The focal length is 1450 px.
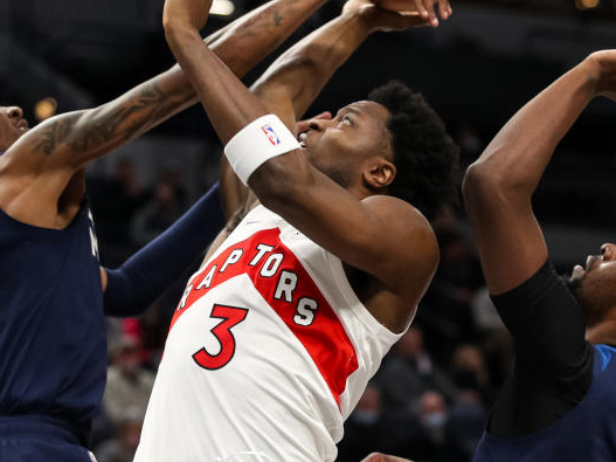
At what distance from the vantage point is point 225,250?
3.62 m

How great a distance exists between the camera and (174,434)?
339 cm

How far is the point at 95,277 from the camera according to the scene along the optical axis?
4.12 metres

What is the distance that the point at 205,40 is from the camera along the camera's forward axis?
384cm

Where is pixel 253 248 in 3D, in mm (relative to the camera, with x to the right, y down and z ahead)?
(-135, 43, 3574)

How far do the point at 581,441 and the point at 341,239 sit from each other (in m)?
0.77

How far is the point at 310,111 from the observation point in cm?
1551

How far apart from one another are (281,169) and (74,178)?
0.99m

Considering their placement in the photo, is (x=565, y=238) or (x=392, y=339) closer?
(x=392, y=339)

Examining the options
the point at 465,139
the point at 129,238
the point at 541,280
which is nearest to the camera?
the point at 541,280

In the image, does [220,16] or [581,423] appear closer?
[581,423]

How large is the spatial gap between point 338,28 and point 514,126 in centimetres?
98

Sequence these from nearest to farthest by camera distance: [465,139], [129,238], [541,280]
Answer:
1. [541,280]
2. [129,238]
3. [465,139]

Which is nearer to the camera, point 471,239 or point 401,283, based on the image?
point 401,283

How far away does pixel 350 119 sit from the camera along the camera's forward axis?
12.3ft

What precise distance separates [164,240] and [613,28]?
17412mm

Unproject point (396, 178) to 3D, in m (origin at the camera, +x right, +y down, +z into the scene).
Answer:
(0.23, -0.14, 3.75)

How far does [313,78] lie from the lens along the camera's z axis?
4.22m

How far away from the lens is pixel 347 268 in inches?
141

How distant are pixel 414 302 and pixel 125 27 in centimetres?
1512

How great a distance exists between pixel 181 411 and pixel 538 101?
1123 mm

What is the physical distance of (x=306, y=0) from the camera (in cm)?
388

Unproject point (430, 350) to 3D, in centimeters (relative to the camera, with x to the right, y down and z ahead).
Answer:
(126, 122, 1490)
